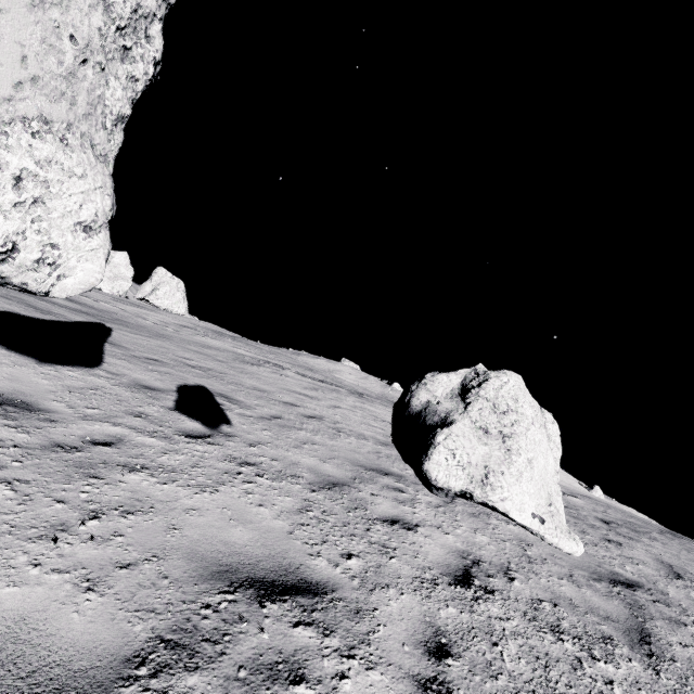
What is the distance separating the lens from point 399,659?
2602 millimetres

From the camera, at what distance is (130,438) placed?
14.9ft

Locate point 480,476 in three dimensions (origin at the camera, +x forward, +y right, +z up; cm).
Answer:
(141, 55, -53)

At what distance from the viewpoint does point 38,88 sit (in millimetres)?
1218

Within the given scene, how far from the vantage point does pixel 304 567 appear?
3.24 meters

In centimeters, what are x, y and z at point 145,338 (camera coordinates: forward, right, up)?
(1238, -717, 29)

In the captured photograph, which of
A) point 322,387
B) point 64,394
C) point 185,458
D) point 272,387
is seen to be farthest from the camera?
point 322,387

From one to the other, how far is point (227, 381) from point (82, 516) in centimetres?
751

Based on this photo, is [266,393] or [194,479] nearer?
[194,479]

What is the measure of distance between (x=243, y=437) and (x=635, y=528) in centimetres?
1156

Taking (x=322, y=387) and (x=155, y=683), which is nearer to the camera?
(x=155, y=683)

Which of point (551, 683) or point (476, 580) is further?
point (476, 580)

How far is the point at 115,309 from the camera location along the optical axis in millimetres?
16844

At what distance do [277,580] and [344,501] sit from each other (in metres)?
2.08

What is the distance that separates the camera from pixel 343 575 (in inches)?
131

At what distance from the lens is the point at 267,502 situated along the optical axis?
4.17m

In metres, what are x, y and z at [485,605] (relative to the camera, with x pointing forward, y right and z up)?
(3.68, 1.47, -2.74)

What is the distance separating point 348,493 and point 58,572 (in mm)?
3605

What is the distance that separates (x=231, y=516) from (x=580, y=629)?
4.07 meters

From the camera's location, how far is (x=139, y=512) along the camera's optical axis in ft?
10.5

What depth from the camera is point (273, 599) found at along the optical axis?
2746 mm

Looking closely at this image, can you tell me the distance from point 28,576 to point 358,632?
2.31 metres

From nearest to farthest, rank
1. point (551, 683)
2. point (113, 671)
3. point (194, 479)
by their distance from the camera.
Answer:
1. point (113, 671)
2. point (551, 683)
3. point (194, 479)
